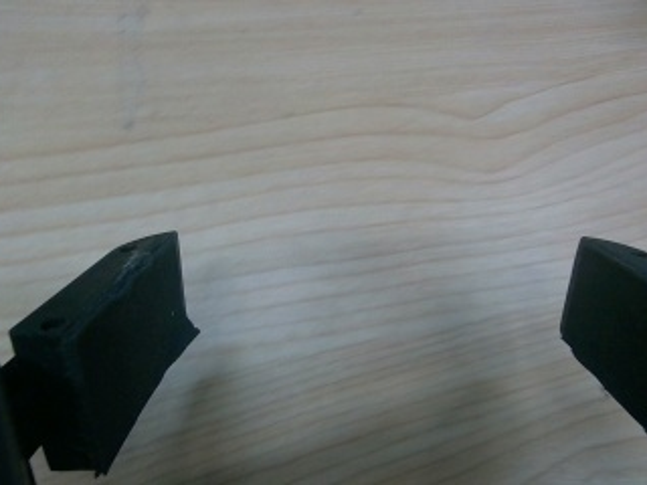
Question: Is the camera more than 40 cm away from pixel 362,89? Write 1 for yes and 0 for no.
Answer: 0

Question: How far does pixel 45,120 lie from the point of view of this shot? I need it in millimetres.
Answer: about 155 mm

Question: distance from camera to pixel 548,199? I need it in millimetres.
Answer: about 140 mm

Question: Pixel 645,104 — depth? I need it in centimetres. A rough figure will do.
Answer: about 16 cm

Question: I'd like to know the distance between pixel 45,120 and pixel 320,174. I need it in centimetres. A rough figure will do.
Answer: about 10 cm

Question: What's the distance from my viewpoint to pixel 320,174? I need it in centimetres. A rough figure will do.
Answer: about 14 cm

